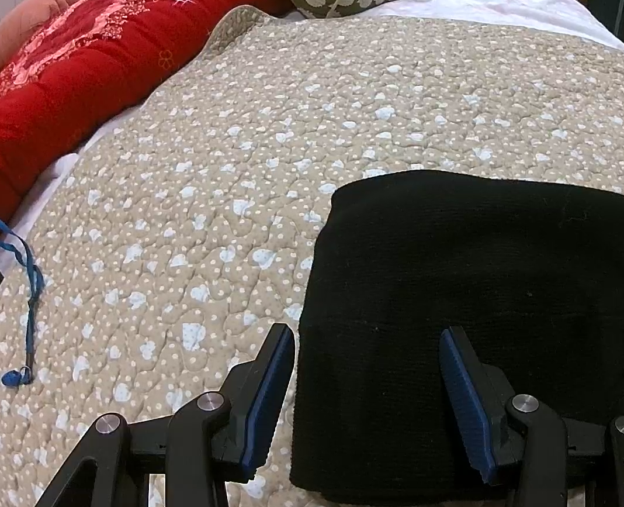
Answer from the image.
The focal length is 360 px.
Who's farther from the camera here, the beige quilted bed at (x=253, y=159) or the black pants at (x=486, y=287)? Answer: The beige quilted bed is the farther one.
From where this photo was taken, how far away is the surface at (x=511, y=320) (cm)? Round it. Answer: 12 centimeters or so.
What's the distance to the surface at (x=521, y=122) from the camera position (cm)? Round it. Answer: It's roughly 27 centimeters from the lens.
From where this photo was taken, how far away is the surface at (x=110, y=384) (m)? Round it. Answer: Maybe 0.18 meters.
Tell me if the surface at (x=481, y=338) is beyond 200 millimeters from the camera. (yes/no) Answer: no
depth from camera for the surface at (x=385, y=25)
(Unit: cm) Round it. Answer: Looks like 47 centimeters.
